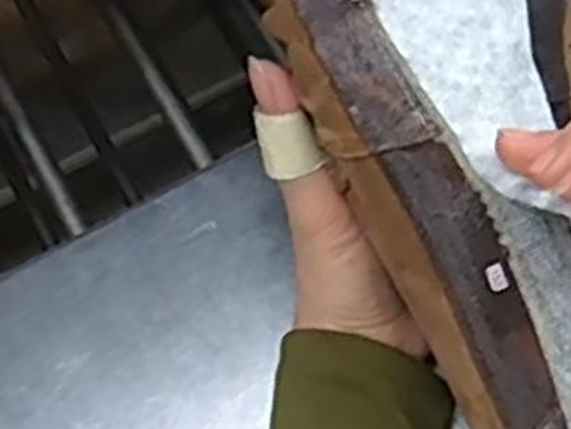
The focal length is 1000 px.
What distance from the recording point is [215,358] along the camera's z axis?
0.42 m

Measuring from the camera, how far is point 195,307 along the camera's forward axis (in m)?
0.42

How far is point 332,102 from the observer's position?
0.29 metres

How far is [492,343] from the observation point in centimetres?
29.1

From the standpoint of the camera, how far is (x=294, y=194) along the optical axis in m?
0.34

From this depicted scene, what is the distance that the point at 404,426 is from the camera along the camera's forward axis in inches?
13.89

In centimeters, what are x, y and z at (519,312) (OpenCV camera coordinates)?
(7.0, 2.9, 29.4)

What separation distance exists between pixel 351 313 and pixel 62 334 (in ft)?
0.44

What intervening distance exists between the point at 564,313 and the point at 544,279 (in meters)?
0.01

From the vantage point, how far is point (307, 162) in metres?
0.33

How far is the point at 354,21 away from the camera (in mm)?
294

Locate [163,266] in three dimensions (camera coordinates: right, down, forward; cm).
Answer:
(-4.9, 2.1, 43.4)

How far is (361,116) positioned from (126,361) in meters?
0.17

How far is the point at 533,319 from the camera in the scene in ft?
0.96

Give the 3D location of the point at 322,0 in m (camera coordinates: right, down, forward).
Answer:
(0.011, -0.063, 0.294)

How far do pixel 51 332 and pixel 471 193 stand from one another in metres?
0.20
